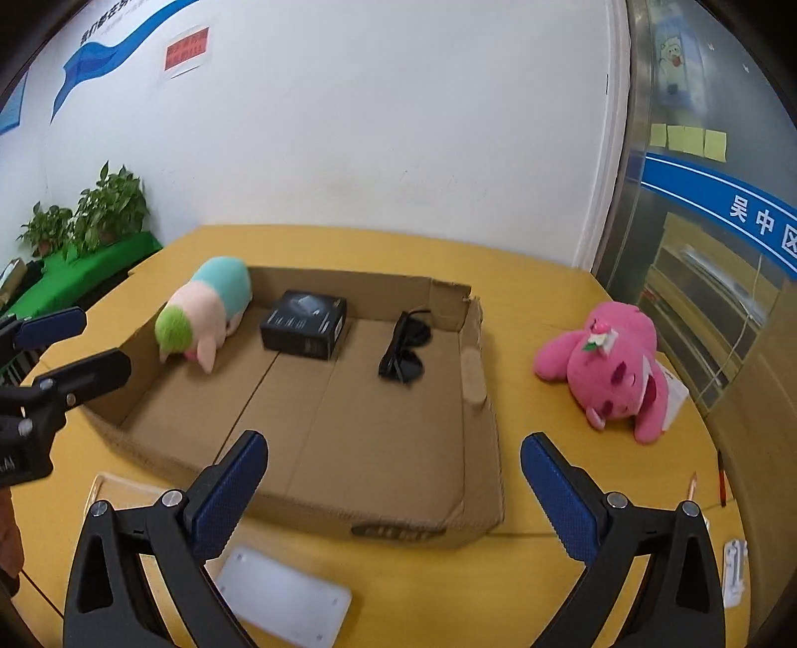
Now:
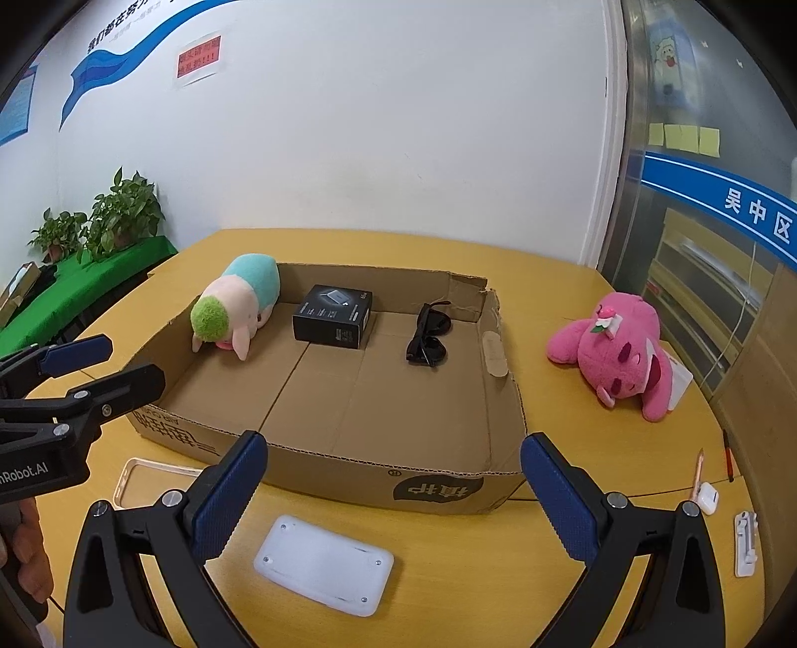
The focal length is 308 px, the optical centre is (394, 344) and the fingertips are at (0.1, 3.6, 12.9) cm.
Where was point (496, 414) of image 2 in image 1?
[472, 442]
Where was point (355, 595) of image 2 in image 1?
[310, 632]
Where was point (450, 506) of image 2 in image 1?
[414, 544]
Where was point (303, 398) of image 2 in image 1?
[267, 416]
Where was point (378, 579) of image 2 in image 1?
[334, 618]
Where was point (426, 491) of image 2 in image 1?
[384, 533]
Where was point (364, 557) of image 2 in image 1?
[320, 594]
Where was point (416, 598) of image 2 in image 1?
[376, 635]
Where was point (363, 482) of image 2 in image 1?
[319, 519]
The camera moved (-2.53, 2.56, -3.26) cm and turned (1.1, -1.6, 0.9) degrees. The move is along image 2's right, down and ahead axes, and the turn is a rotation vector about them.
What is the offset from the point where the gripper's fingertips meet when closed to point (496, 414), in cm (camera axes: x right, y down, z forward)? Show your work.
Same point in image 1: (472, 442)
Lens distortion: small
Without the rotation = (472, 442) rotated by (-1.1, 1.6, -0.9) degrees = (483, 448)
Shift in y = 448 - 414 = 34 px
Pixels from centre = 448 - 344 = 104 px
Depth = (focal length * move down - pixels from centre * move ahead) / shift = (308 * 2.56 - 104 * (-3.26)) / 34 = (788.48 - (-339.04)) / 34 = 1127.52 / 34 = 33.2 cm
Right of the camera ≈ 11.8 cm
Down from the camera ≈ 8.1 cm
From the fingertips = (right, down, depth) - fingertips = (11.8, 8.1, 33.2) - (0.1, 3.6, 12.9) = (11.7, 4.5, 20.3) cm
Between the fingers? no
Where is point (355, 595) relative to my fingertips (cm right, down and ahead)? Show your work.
Same point in image 1: (310, 632)
Lens distortion: too large to triangulate
Depth ≈ 17.5 cm
Right of the camera ≈ -3.0 cm
Down from the camera ≈ 19.2 cm
From the fingertips = (right, down, depth) - fingertips = (-3.0, 19.2, 17.5) - (0.1, 3.6, 12.9) = (-3.1, 15.6, 4.6) cm
Between the fingers? no
